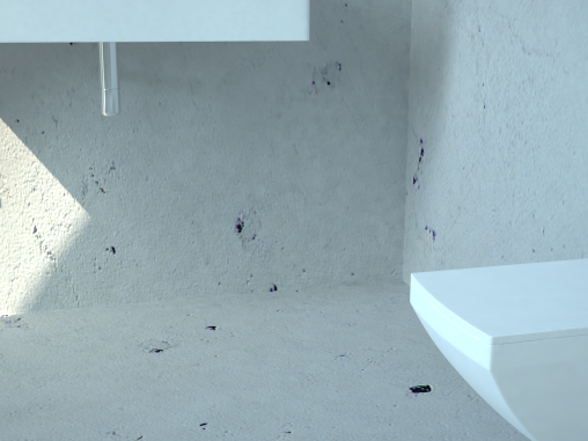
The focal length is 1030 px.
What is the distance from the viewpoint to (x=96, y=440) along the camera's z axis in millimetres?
1904

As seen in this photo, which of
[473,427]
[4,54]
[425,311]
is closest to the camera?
[425,311]

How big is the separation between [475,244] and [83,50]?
103 centimetres

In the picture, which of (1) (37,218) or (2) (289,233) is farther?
(2) (289,233)

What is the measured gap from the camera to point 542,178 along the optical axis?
6.65 ft

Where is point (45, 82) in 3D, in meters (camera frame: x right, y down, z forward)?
(-0.58, -0.32, 2.46)

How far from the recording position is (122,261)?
8.57ft

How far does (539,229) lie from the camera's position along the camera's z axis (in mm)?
2049

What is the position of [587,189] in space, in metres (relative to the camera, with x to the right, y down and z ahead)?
(0.54, -0.06, 1.86)

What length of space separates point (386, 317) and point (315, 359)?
1.07 feet

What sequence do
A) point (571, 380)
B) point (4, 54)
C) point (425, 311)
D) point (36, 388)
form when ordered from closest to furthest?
point (571, 380) < point (425, 311) < point (36, 388) < point (4, 54)

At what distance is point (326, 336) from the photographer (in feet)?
7.92

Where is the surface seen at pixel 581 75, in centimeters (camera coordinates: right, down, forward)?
(53, -27, 186)

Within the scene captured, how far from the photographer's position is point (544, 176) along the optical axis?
2.02 m

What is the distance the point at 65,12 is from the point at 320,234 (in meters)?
0.97

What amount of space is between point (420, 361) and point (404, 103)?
2.51 feet

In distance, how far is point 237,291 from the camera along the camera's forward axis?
271cm

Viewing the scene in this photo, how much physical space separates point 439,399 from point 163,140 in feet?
3.19

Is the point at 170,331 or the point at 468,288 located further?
the point at 170,331

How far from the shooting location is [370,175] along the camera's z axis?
273 centimetres

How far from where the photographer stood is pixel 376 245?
2.79 metres

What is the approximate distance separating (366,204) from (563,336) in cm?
144

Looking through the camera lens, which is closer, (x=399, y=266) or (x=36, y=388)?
(x=36, y=388)
